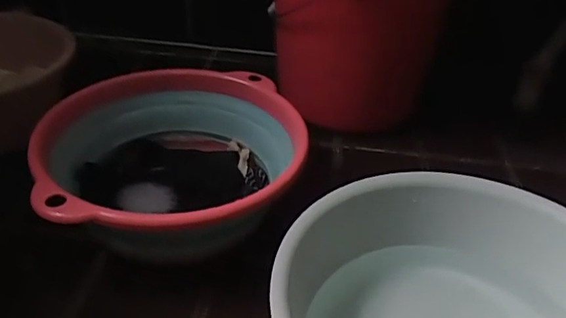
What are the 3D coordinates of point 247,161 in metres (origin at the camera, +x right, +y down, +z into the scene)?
(-0.056, 0.005, 0.809)

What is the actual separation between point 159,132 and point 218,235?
29.1 centimetres

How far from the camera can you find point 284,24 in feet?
3.08

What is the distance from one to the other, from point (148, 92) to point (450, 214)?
1.641 feet

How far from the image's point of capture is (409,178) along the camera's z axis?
2.078 ft

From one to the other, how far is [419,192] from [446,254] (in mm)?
94

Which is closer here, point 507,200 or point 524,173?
point 507,200

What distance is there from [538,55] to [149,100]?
775mm

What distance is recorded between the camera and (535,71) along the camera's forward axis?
3.398 ft

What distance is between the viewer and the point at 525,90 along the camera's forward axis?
40.87 inches

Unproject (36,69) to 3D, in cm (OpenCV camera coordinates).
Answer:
(-47.6, -17.2, 99.9)

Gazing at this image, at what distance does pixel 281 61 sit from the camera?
3.868ft

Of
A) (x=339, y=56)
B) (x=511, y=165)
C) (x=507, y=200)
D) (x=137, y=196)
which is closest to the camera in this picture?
(x=507, y=200)

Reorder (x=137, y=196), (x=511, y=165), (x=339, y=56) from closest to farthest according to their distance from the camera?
(x=137, y=196) → (x=511, y=165) → (x=339, y=56)

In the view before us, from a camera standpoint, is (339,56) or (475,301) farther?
(339,56)

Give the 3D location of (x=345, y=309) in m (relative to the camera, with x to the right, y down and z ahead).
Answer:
(0.080, 0.192, 0.663)

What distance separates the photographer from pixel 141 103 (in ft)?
2.72

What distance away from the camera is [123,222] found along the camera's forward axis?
1.851 feet

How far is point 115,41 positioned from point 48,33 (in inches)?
11.63

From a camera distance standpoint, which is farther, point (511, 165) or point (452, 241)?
point (511, 165)

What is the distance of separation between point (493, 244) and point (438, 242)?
65 mm

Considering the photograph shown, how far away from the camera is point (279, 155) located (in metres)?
0.81

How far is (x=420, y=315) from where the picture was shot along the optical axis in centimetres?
66.2
